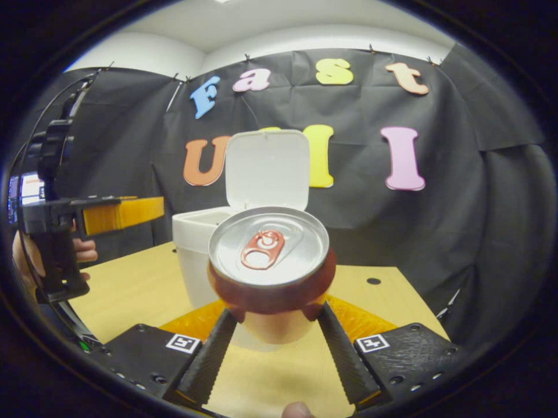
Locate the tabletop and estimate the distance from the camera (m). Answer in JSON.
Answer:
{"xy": [138, 287], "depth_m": 0.407}

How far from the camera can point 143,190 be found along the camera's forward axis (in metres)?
0.923

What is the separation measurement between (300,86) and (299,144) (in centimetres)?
66.0

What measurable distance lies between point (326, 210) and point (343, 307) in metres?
0.620

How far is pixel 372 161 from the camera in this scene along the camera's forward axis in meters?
0.631

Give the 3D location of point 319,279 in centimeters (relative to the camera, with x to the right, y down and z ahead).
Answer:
(2.0, 3.8, 8.1)

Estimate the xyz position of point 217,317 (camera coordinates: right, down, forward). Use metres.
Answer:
(-0.041, 0.081, 0.097)

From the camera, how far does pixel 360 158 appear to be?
0.651m

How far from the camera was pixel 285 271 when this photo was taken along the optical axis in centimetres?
7.4

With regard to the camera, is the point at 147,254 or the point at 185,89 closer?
the point at 147,254

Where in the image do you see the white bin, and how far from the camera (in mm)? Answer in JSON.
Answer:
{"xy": [199, 244], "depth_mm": 228}

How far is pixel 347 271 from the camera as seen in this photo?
2.053 ft

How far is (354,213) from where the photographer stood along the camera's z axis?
26.24 inches

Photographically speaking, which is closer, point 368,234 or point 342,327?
point 342,327

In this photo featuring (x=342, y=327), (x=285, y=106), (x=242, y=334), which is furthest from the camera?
(x=285, y=106)

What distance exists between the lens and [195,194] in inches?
35.59

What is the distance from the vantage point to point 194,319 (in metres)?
0.090

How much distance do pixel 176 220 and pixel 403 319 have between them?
0.559 meters

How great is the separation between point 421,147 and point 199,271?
0.843 meters

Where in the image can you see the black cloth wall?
[451,191]
